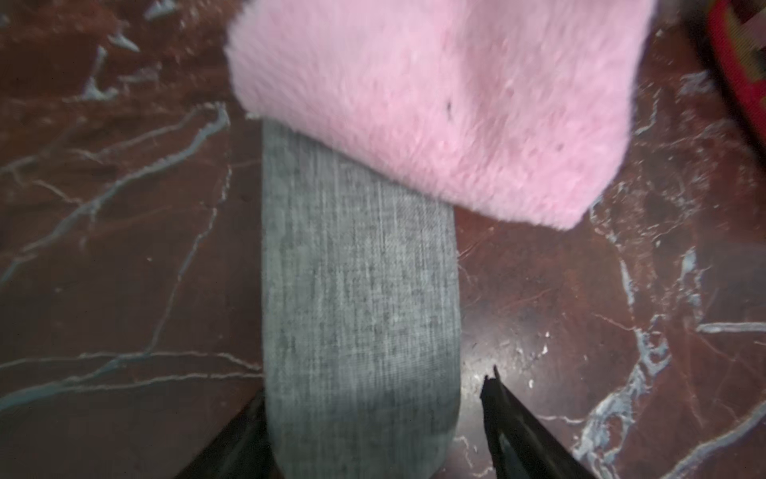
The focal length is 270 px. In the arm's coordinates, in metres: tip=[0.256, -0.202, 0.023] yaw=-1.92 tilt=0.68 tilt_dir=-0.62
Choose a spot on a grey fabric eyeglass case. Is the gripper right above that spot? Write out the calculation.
Grey fabric eyeglass case: at (363, 311)
Going straight down, the gripper lands at: (382, 389)
Gap right in the image ≈ -0.011 m
Gap up in the image ≈ 0.027 m
Image right, in the arm's axes = (cos(yaw), sin(yaw)) = (cos(-1.92), sin(-1.92)) = (-0.342, -0.940)
Image up, in the arm's axes = (-sin(yaw), cos(yaw)) = (0.940, -0.342)
Move = gap right × image right + gap up × image up = -0.011 × (-0.342, -0.940) + 0.027 × (0.940, -0.342) = (0.029, 0.001) m
New position = tip + move = (0.256, -0.202) + (0.029, 0.001) = (0.285, -0.201) m
Distance to move = √(0.029² + 0.001²) = 0.029 m
Lined up (within 0.02 m)? 0.029 ≥ 0.02, so no
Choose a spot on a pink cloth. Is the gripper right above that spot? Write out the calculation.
Pink cloth: at (474, 97)
Going straight down, the gripper lands at: (382, 389)
Gap right in the image ≈ 0.013 m
Gap up in the image ≈ 0.077 m
Image right, in the arm's axes = (cos(yaw), sin(yaw)) = (cos(-1.92), sin(-1.92)) = (-0.342, -0.940)
Image up, in the arm's axes = (-sin(yaw), cos(yaw)) = (0.940, -0.342)
Move = gap right × image right + gap up × image up = 0.013 × (-0.342, -0.940) + 0.077 × (0.940, -0.342) = (0.068, -0.039) m
New position = tip + move = (0.256, -0.202) + (0.068, -0.039) = (0.324, -0.241) m
Distance to move = √(0.068² + (-0.039)²) = 0.078 m
Lined up (within 0.02 m)? 0.078 ≥ 0.02, so no
